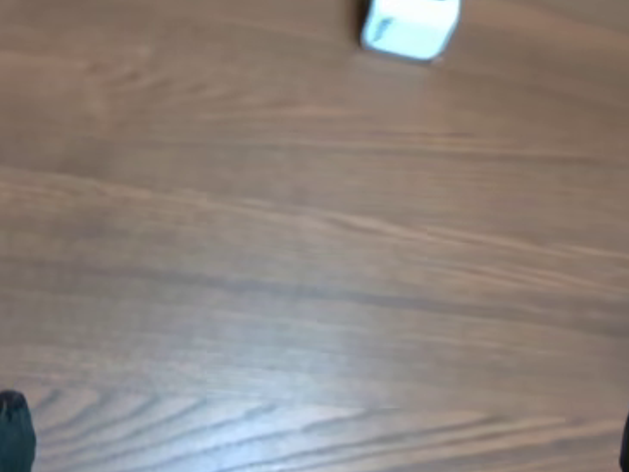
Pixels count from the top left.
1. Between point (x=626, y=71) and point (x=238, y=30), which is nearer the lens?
Point (x=238, y=30)
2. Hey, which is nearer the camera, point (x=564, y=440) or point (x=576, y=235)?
Point (x=564, y=440)
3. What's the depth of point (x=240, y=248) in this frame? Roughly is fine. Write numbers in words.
Four hundred forty-eight millimetres
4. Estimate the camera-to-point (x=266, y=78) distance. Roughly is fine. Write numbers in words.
Five hundred forty millimetres
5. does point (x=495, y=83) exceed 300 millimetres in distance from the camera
Yes
